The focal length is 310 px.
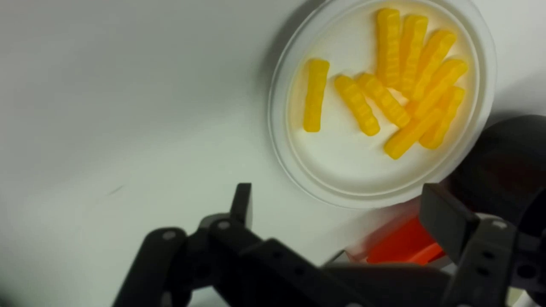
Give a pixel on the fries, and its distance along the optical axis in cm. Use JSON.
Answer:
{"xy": [433, 92], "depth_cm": 24.3}

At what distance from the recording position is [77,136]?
0.223 m

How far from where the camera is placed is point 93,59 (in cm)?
20.4

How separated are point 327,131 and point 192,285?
0.177m

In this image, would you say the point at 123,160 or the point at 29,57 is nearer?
the point at 29,57

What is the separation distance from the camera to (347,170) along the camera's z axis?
27.6 centimetres

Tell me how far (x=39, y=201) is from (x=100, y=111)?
88 millimetres

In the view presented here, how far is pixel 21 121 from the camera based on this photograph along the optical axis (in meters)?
0.212

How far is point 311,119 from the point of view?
9.29 inches

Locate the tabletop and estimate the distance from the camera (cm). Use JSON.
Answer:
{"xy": [128, 128], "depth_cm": 22.7}

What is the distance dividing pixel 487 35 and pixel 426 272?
21.2 centimetres

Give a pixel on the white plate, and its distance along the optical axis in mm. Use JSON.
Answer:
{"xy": [336, 164], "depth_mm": 272}

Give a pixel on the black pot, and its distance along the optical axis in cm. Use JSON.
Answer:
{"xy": [507, 166], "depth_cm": 23.7}

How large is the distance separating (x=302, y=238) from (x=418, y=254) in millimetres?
103

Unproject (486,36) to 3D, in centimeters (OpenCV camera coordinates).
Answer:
(15.4, -8.5, 22.7)

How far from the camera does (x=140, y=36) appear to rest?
204mm

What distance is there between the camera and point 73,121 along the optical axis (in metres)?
0.218

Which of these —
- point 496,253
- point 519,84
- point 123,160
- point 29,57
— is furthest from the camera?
point 519,84

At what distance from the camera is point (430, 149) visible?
0.267 m

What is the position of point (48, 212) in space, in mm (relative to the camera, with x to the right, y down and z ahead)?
(-175, 45, 242)
